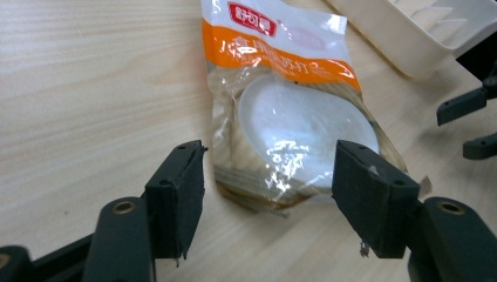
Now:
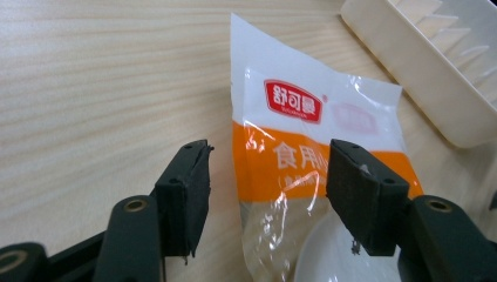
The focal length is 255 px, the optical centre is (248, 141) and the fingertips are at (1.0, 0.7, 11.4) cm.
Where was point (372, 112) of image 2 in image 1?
[322, 36]
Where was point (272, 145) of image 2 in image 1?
[232, 37]
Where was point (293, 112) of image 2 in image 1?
[252, 26]
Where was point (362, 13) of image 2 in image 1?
out of view
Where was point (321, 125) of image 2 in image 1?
[275, 38]
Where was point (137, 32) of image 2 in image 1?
out of view
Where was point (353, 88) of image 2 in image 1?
[305, 19]
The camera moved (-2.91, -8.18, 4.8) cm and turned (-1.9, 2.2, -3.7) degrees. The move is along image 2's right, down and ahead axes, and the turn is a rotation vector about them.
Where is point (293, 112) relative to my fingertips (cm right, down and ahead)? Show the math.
Match in image 1: (252, 26)
Lens distortion: small
Corrected for the turn = (252, 26) rotated by (1.9, -2.2, 3.7) degrees = (250, 16)
Disparity in y = 16 − 112 = -96 px
Pixels from centre = 16 − 141 = -125 px
Depth = (focal length × move down − pixels from centre × move ahead) ÷ disparity = (255 × (-8.18) − (-125) × 4.8) ÷ (-96) = (-2085.9 − (-600)) ÷ (-96) = -1485.9 ÷ (-96) = 15.5 cm
Right of the camera = (x − centre x) × depth ÷ focal length = (293 − 248) × 15.5 ÷ 255 = 2.7 cm
Down from the camera = (y − centre y) × depth ÷ focal length = (112 − 141) × 15.5 ÷ 255 = -1.8 cm
From the fingertips = (right, down, depth) − fingertips = (2.7, -1.8, 15.5) − (1.0, 0.7, 11.4) = (1.7, -2.5, 4.1) cm
Between the fingers? no
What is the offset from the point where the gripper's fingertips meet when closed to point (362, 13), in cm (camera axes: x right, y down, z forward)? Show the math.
Match in image 1: out of view, so can't triangulate
Depth ≈ 29.1 cm
Right of the camera = (x − centre x) × depth ÷ focal length = (362 − 248) × 29.1 ÷ 255 = 13.0 cm
Down from the camera = (y − centre y) × depth ÷ focal length = (13 − 141) × 29.1 ÷ 255 = -14.6 cm
From the fingertips = (right, down, depth) − fingertips = (13.0, -14.6, 29.1) − (1.0, 0.7, 11.4) = (12.0, -15.3, 17.7) cm
Between the fingers? no
